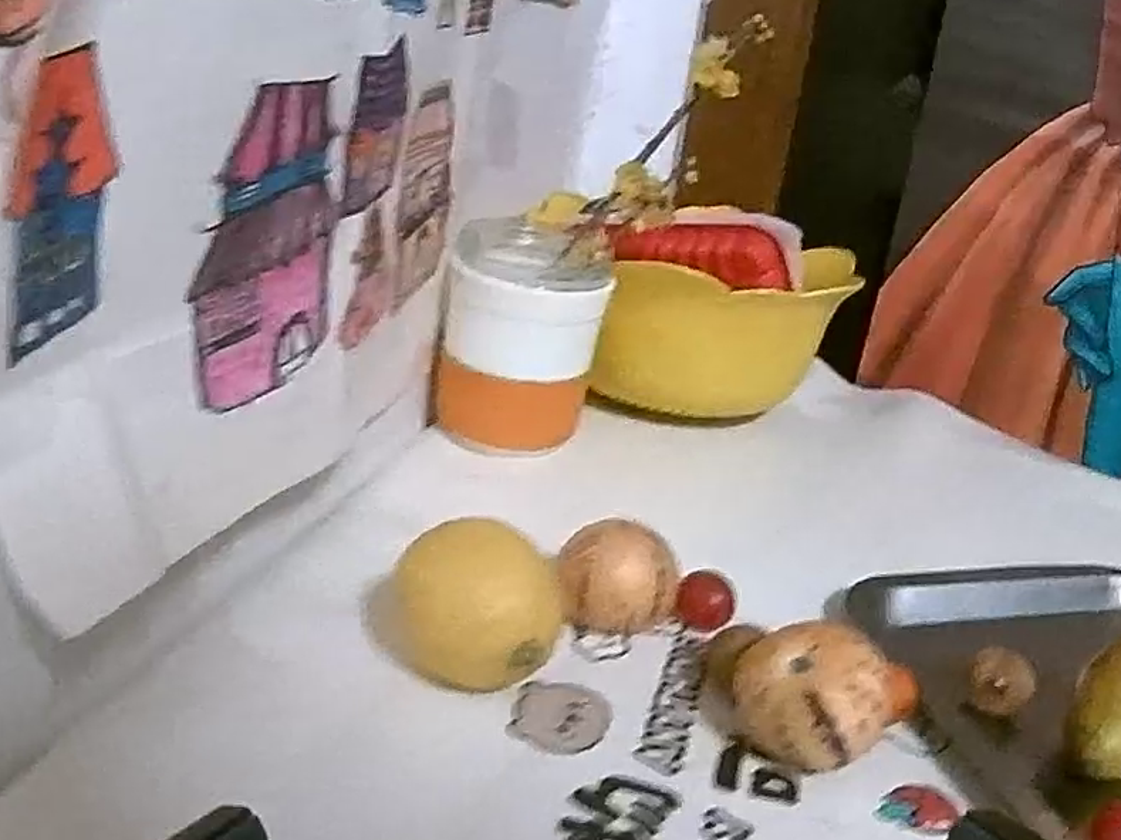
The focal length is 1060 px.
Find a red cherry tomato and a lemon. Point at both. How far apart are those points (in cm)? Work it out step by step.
Red cherry tomato: at (703, 599), depth ≈ 41.1 cm
Lemon: at (473, 593), depth ≈ 33.5 cm
Difference in the image plane ≈ 8.1 cm
Depth difference = 41.1 - 33.5 = 7.6 cm
Total distance = √(difference in the image plane² + depth difference²) = √(8.1² + 7.6²) = 11.1 cm
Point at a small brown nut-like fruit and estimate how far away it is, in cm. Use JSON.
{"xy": [1003, 682], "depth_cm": 38.3}
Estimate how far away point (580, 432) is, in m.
0.58
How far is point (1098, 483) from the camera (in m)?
0.68
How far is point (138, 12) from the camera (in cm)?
23.0
